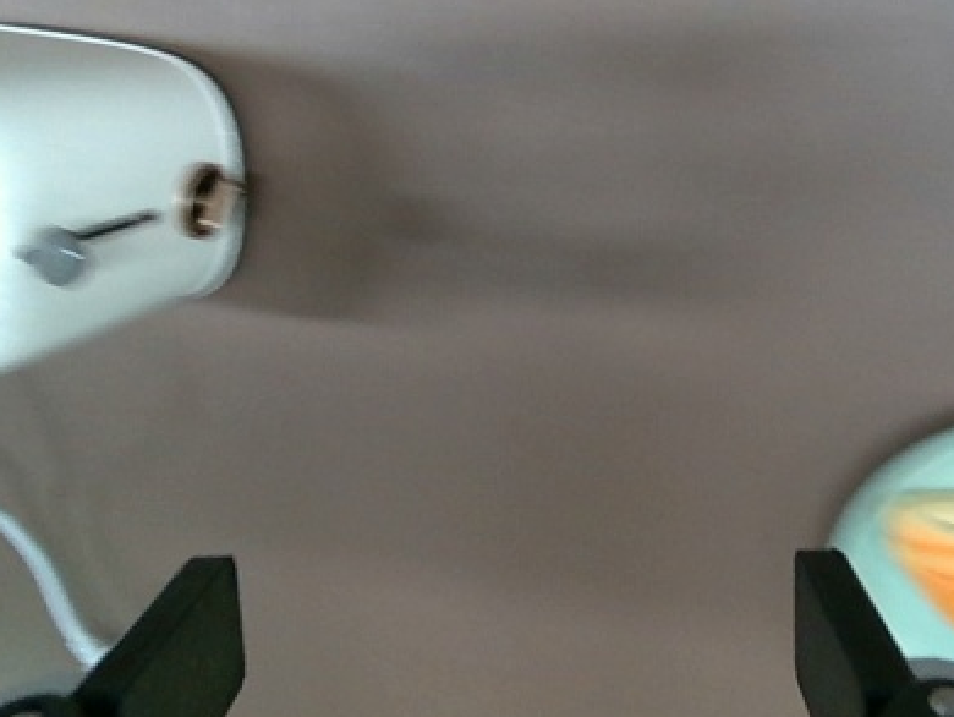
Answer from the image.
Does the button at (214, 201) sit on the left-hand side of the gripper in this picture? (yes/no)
Yes
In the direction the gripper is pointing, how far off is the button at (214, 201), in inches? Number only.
12.7
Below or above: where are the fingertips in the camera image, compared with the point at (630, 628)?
Above
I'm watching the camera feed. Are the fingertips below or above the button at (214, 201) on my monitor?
Below
